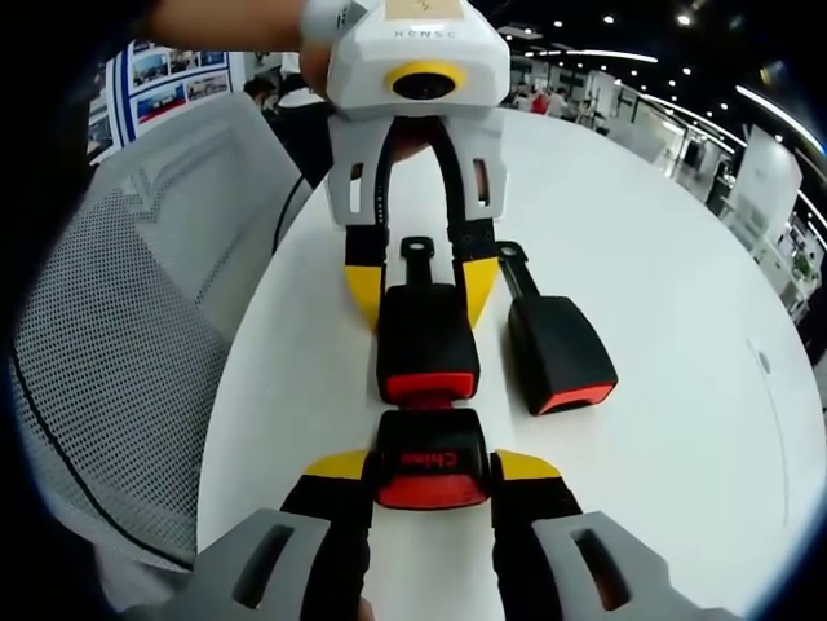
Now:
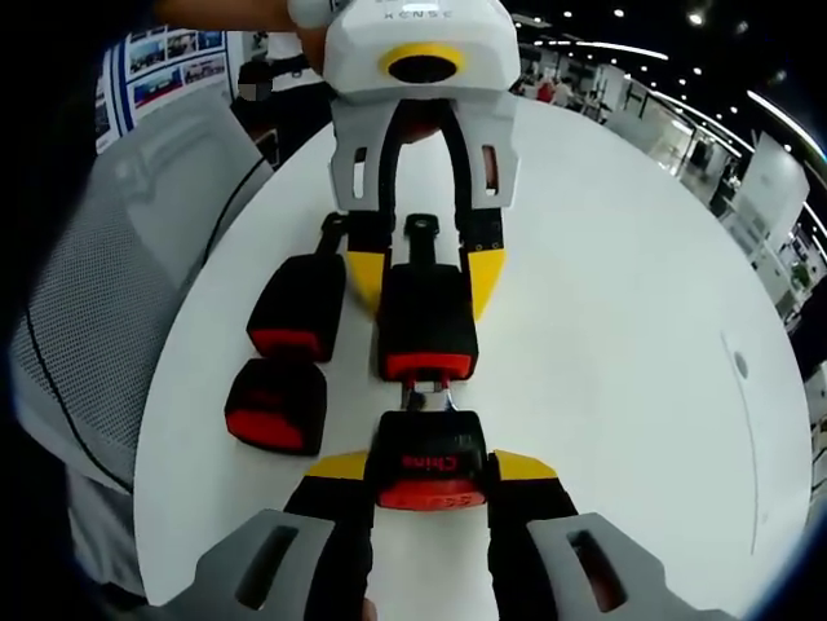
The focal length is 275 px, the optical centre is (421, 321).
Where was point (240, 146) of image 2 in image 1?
[276, 159]
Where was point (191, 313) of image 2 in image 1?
[251, 351]
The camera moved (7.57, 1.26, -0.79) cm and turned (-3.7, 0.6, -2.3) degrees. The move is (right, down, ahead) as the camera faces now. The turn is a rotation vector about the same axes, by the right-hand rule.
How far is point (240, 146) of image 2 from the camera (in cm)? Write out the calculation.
Same point in image 1: (276, 159)
Lens distortion: too large to triangulate
Depth ≈ 27.5 cm
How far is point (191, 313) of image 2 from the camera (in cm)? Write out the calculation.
Same point in image 1: (251, 351)
Lens distortion: too large to triangulate
Depth ≈ 17.9 cm
